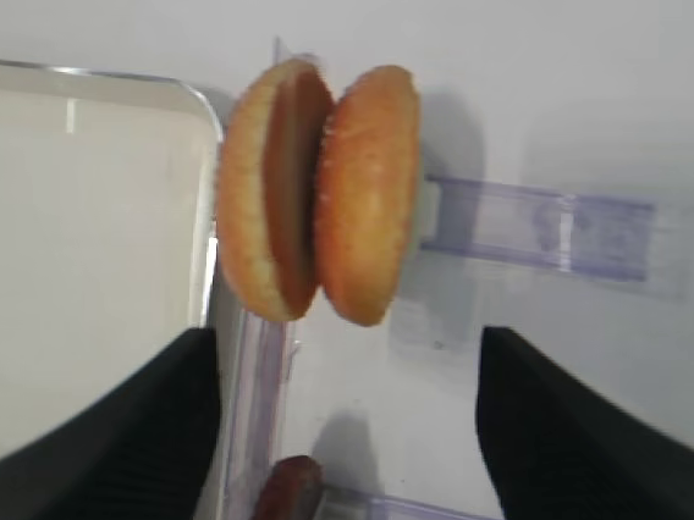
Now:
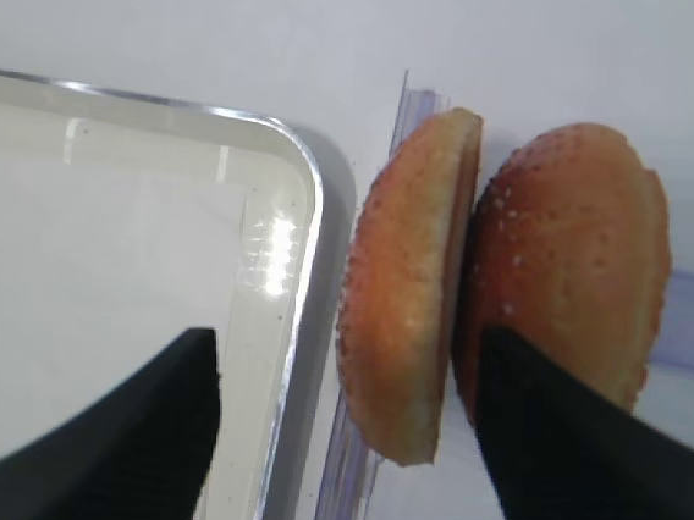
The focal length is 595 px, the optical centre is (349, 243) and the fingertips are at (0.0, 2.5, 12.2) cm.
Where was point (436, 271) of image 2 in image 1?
[258, 167]
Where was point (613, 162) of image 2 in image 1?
[388, 89]
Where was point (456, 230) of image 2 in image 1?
[282, 141]
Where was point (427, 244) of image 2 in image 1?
[250, 149]
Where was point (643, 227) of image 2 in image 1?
[401, 130]
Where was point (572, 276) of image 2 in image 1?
[355, 166]
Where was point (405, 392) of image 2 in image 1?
[247, 254]
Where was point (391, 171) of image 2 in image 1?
[237, 104]
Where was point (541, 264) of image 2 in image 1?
[339, 162]
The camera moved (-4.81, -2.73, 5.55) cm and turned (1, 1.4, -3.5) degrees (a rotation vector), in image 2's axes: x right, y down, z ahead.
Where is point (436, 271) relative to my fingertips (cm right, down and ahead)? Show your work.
In image 1: (258, 167)
Lens distortion: small
With the camera's turn undone = (258, 167) rotated by (-1, -1.4, 3.5) degrees = (248, 171)
Parallax in x = 248 - 436 = -188 px
Pixels from centre = 248 - 349 = -101 px
Depth = (focal length · move right - pixels from centre · move ahead) / parallax = (595 · (-4.81) - (-101) · 5.55) / (-188) = (-2861.95 - (-560.55)) / (-188) = -2301.4 / (-188) = 12.2 cm
Right of the camera = (x - centre x) · depth / focal length = (436 - 349) · 12.2 / 595 = 1.8 cm
Down from the camera = (y - centre y) · depth / focal length = (271 - 243) · 12.2 / 595 = 0.6 cm
Offset = (right, down, depth) - fingertips = (1.8, 0.6, 12.2) - (0.0, 2.5, 12.2) = (1.8, -1.9, 0.0) cm
Between the fingers? no
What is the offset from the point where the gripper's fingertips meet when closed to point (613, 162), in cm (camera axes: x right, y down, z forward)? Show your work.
In image 1: (388, 89)
Lens distortion: small
With the camera's turn undone = (388, 89) rotated by (-1, -1.4, 3.5) degrees = (382, 102)
Parallax in x = 382 - 613 = -231 px
Pixels from centre = 382 - 349 = 33 px
Depth = (focal length · move right - pixels from centre · move ahead) / parallax = (595 · (-4.81) - 33 · 5.55) / (-231) = (-2861.95 - 183.15) / (-231) = -3045.1 / (-231) = 13.2 cm
Right of the camera = (x - centre x) · depth / focal length = (613 - 349) · 13.2 / 595 = 5.9 cm
Down from the camera = (y - centre y) · depth / focal length = (162 - 243) · 13.2 / 595 = -1.8 cm
Offset = (right, down, depth) - fingertips = (5.9, -1.8, 13.2) - (0.0, 2.5, 12.2) = (5.9, -4.3, 1.0) cm
Between the fingers? no
